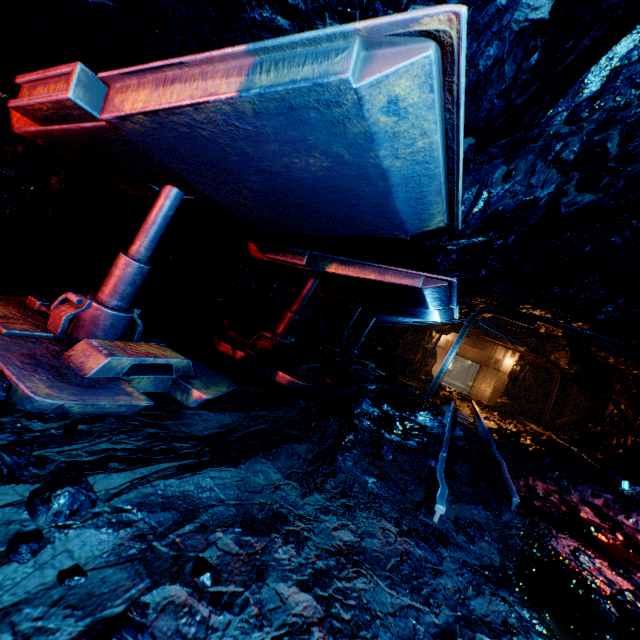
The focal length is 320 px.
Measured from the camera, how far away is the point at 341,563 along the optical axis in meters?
1.68

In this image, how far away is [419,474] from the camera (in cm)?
343

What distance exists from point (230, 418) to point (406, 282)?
2567mm

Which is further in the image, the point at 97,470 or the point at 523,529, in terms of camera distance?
the point at 523,529

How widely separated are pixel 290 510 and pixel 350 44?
2.34m

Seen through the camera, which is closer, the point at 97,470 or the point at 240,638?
the point at 240,638

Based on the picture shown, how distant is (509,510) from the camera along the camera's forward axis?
11.8ft

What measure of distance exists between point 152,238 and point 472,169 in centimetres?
295

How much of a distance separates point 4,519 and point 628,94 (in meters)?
4.24

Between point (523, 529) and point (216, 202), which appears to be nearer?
point (216, 202)

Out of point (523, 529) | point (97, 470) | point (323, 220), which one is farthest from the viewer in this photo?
point (523, 529)

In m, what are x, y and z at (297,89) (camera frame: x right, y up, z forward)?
(-0.09, 0.96, 1.33)

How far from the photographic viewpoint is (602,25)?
2.73m

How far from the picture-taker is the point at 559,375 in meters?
16.9

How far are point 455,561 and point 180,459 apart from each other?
1934 mm

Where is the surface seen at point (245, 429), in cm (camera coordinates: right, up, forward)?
(-64, -94, 275)

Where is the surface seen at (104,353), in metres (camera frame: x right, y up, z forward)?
(-1.51, -0.24, 2.25)

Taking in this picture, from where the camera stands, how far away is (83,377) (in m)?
2.10

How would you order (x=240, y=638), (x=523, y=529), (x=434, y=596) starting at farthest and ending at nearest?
(x=523, y=529)
(x=434, y=596)
(x=240, y=638)

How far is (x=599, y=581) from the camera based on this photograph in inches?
113

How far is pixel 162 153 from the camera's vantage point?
2096 mm

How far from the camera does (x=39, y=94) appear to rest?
6.29ft

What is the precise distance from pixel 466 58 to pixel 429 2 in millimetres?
436
